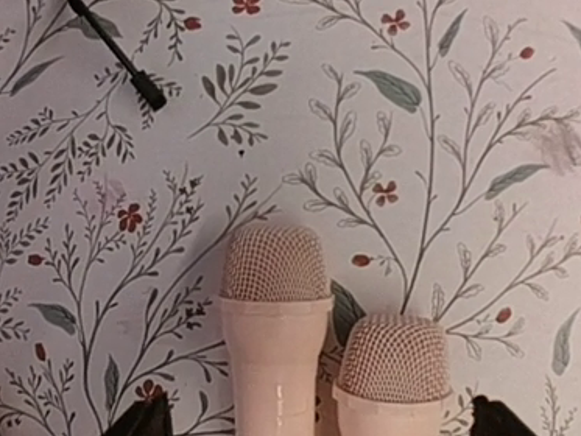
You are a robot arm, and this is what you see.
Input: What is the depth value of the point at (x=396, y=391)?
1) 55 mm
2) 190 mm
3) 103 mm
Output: 2)
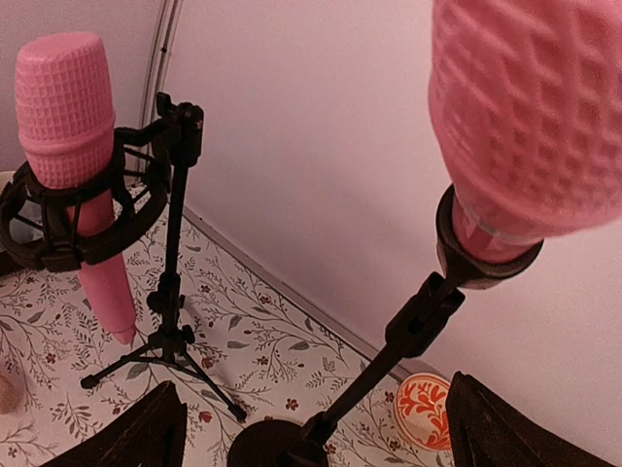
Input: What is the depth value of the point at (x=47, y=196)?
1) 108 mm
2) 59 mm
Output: 1)
